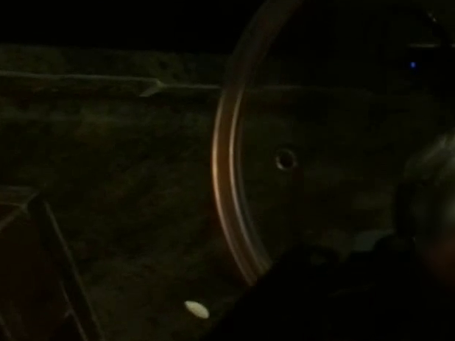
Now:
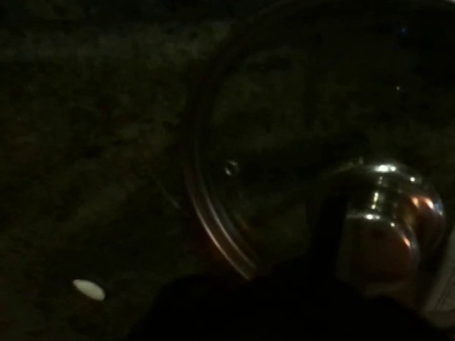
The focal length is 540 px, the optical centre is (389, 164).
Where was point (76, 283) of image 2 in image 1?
[186, 303]
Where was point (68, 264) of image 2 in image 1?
[183, 289]
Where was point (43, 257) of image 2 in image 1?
[163, 281]
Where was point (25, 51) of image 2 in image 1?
[186, 127]
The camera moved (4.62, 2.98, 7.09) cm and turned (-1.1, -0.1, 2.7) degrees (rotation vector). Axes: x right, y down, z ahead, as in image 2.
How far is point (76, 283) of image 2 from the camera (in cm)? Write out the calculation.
Same point in image 1: (186, 303)
Lens distortion: small
Without the rotation = (186, 303) rotated by (1.1, 0.1, -2.7) degrees = (195, 301)
Disparity in x = 195 - 76 = 119 px
Pixels from centre = 195 - 389 = -194 px
Depth = (focal length * move right - pixels from centre * move ahead) / disparity = (540 * 4.62 - (-194) * 7.09) / 119 = (2494.8 - (-1375.46)) / 119 = 3870.26 / 119 = 32.5 cm
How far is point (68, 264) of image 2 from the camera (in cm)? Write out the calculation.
Same point in image 1: (183, 289)
Lens distortion: small
Without the rotation = (183, 289) rotated by (1.1, 0.1, -2.7) degrees = (191, 288)
Disparity in x = 191 - 68 = 123 px
Pixels from centre = 191 - 389 = -198 px
Depth = (focal length * move right - pixels from centre * move ahead) / disparity = (540 * 4.62 - (-198) * 7.09) / 123 = (2494.8 - (-1403.82)) / 123 = 3898.62 / 123 = 31.7 cm
